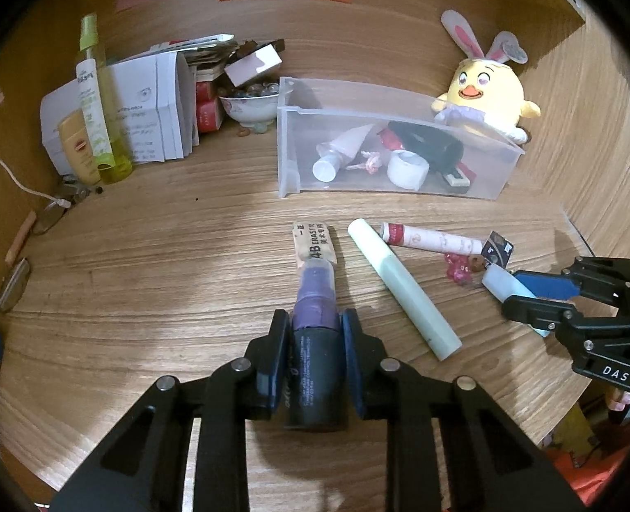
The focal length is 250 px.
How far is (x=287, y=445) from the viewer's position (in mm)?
89

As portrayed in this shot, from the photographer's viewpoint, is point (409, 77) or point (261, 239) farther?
point (409, 77)

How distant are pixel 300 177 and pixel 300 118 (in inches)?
2.12

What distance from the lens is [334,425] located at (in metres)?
0.080

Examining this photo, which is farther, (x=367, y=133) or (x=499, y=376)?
(x=367, y=133)

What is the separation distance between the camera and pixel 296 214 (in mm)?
195

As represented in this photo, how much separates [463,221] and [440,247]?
0.065 m

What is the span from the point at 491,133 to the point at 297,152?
0.815 feet

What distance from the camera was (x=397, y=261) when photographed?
0.489 feet

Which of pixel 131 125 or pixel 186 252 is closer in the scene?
pixel 186 252

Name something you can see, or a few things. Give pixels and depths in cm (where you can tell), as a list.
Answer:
- clear bin [497,181]
- desk [152,275]: 14.6 cm
- purple spray bottle [315,341]: 9.9 cm

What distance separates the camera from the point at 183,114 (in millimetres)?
228

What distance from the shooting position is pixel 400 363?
0.254 ft

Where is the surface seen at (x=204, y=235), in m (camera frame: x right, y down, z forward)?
(-0.082, -0.015, 0.174)

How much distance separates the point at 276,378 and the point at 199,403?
0.028 metres

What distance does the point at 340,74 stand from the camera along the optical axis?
1.128 feet

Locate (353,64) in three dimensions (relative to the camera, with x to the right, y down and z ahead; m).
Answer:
(0.064, -0.322, 0.331)

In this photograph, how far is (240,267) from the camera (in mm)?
157
